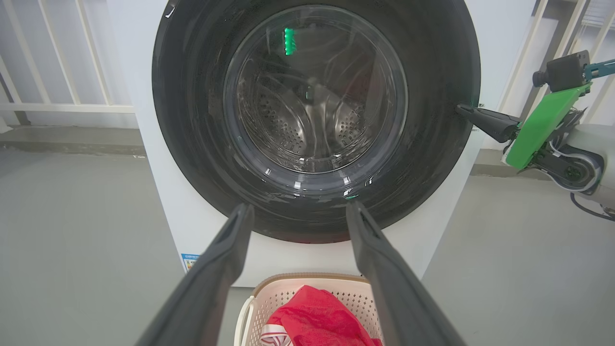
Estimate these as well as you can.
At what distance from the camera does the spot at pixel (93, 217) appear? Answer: Its depth is about 82.9cm.
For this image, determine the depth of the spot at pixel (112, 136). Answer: Its depth is about 131.4cm.
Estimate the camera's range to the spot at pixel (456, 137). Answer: Depth: 35.1cm.
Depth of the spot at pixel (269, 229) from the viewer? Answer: It's about 45.1cm away.
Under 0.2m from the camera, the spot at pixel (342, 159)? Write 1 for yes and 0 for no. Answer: 0
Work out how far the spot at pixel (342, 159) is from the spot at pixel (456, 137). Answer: Roughly 19.1cm in a straight line.
